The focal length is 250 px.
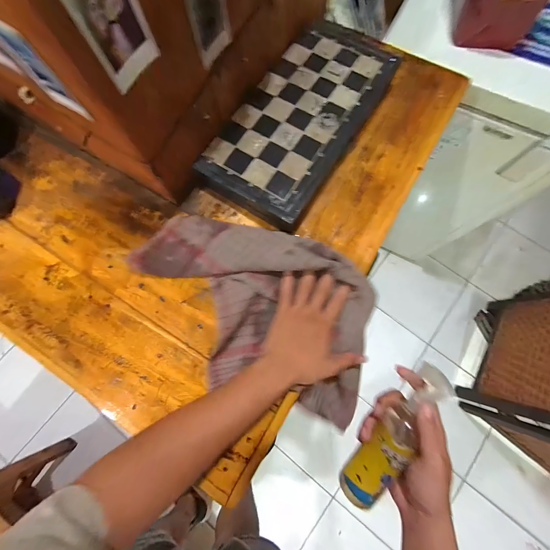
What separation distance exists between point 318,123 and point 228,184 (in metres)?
0.18

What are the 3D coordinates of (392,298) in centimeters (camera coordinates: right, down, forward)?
(62.1, 12.4, 134.2)

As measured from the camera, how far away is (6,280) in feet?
1.34

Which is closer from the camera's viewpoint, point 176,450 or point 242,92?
point 176,450

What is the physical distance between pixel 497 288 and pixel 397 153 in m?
1.44

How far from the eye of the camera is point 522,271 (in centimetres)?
135.4

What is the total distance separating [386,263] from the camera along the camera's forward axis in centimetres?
134.5

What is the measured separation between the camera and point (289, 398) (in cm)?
35.9

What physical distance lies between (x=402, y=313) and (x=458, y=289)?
0.929 ft

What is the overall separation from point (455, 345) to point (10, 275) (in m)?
1.59

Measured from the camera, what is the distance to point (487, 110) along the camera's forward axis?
0.60 metres

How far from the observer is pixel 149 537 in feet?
1.87

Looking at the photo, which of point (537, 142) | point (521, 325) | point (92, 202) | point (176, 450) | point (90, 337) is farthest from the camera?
point (521, 325)

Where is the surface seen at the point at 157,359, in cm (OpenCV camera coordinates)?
(-17.4, 12.5, 37.7)

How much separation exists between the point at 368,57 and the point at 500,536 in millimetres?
1784

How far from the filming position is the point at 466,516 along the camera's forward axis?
1.10 m

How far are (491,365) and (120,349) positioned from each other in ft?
4.32

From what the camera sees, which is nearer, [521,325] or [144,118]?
[144,118]

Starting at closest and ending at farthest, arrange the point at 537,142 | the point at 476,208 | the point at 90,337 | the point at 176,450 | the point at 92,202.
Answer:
1. the point at 176,450
2. the point at 90,337
3. the point at 92,202
4. the point at 537,142
5. the point at 476,208

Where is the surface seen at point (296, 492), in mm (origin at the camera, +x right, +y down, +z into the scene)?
(89, 911, 1066)

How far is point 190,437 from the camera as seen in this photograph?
27.3 cm

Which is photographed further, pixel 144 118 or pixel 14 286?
pixel 14 286

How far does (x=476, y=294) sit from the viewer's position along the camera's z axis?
1257 mm
